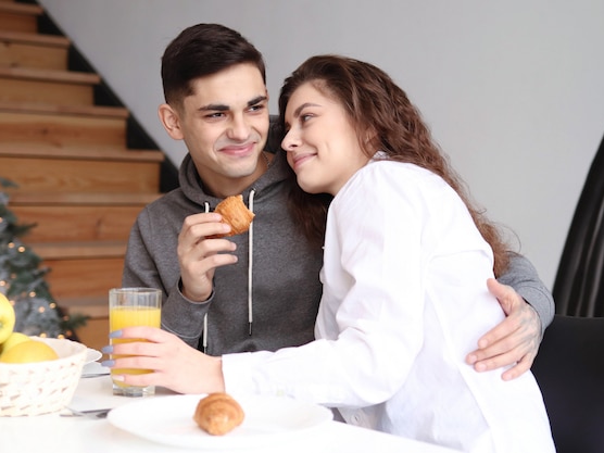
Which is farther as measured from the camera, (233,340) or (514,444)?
(233,340)

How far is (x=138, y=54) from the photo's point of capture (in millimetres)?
4608

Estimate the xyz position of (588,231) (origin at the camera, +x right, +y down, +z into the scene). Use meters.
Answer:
(0.76, 0.01, 2.48)

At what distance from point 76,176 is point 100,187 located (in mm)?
123

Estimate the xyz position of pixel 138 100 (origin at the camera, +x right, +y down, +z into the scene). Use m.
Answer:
(-0.82, -0.63, 4.68)

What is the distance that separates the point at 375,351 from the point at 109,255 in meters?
2.91

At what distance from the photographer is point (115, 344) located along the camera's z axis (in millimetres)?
1304

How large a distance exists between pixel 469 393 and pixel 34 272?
2.77m

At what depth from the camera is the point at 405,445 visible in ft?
3.49

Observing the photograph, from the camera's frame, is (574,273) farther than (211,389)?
Yes

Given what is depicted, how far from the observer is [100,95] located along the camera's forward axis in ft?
16.3

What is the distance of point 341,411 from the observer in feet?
4.99

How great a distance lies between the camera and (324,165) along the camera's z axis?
5.67 ft

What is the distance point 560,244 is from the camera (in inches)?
101

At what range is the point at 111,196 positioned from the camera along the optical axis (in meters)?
4.32

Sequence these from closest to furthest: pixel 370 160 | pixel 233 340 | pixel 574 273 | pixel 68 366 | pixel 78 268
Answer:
pixel 68 366 → pixel 370 160 → pixel 233 340 → pixel 574 273 → pixel 78 268

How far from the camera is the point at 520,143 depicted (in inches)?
105

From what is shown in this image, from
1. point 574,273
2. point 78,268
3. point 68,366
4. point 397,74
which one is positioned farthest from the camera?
point 78,268

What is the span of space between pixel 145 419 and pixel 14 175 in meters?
3.43

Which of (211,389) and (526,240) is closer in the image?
(211,389)

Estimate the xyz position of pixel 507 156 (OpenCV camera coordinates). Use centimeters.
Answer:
(60, -20, 271)

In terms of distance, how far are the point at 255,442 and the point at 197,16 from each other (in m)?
3.36

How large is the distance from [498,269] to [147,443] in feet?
2.77
